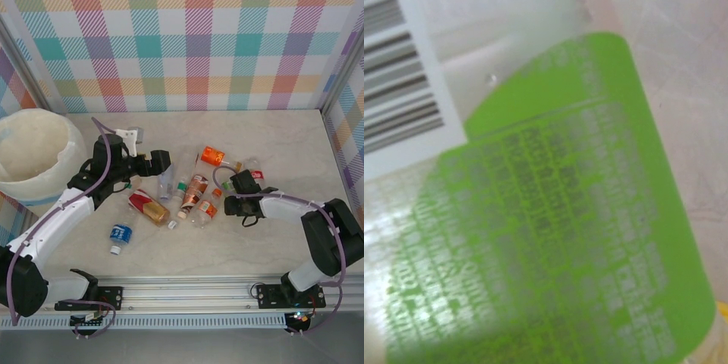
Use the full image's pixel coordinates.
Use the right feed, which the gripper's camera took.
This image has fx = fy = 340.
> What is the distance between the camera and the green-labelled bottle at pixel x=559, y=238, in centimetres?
Maybe 4.3 centimetres.
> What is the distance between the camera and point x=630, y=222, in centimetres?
Maybe 4.4 centimetres.
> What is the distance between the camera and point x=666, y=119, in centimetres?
Maybe 9.1 centimetres.
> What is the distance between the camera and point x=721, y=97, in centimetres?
Maybe 8.8 centimetres.
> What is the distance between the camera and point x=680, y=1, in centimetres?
Maybe 9.0 centimetres.
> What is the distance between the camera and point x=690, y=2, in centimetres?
Maybe 8.9 centimetres.
